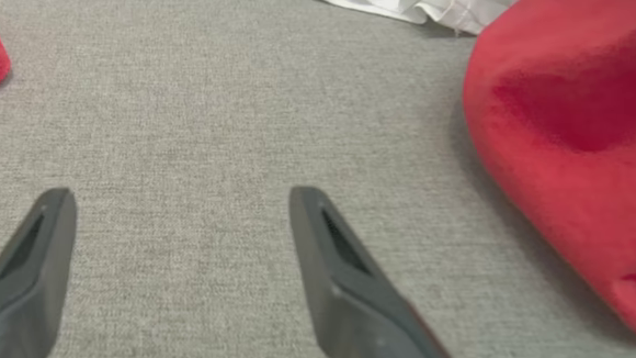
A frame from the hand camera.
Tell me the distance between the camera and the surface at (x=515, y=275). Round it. About 19 cm.
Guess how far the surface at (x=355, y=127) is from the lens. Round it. Close to 22 cm.
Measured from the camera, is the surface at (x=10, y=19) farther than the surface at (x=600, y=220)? yes
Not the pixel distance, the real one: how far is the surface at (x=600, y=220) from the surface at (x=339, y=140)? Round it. 9 cm
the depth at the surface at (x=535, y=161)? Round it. Looks like 19 cm.
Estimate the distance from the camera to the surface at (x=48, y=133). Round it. It's about 19 cm away.
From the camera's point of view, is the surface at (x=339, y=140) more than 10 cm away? yes
